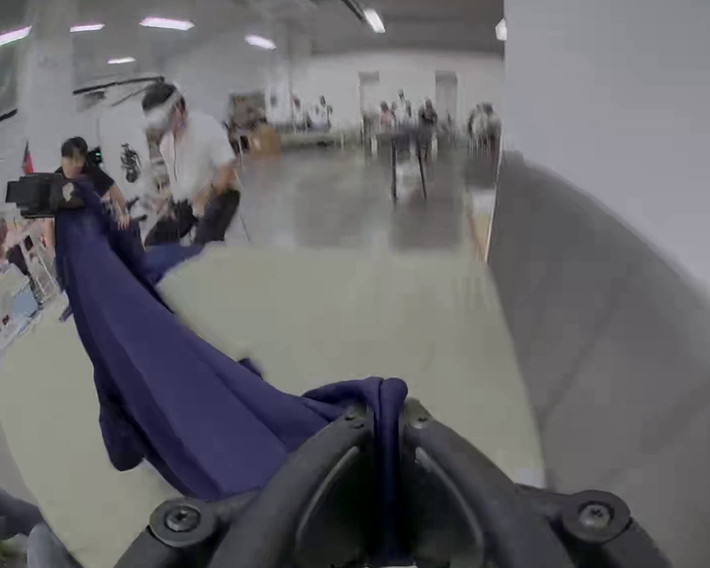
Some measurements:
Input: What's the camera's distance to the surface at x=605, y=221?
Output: Close to 0.269 m.
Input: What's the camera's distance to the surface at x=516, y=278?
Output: Close to 0.616 m.
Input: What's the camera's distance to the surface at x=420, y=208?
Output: Close to 2.949 m.
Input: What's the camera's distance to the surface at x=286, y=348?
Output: Close to 0.659 m.
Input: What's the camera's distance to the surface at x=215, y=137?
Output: Close to 1.252 m.
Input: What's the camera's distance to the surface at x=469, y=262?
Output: Close to 0.925 m.
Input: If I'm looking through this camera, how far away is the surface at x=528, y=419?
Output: Depth: 0.440 m.
